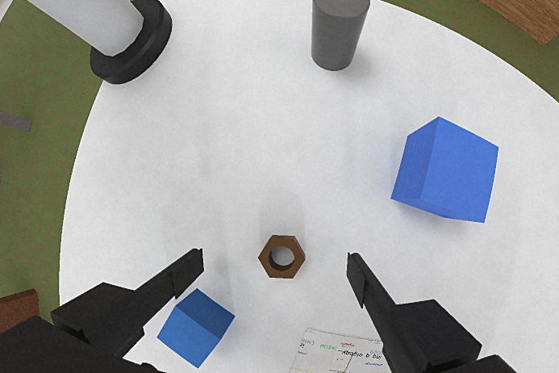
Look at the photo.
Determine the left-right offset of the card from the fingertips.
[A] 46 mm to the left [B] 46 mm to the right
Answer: [B]
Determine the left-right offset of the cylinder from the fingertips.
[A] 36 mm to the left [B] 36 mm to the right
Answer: [B]
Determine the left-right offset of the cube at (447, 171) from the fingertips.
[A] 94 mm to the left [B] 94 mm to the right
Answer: [B]
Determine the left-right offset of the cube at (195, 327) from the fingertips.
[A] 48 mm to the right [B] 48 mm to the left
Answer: [B]
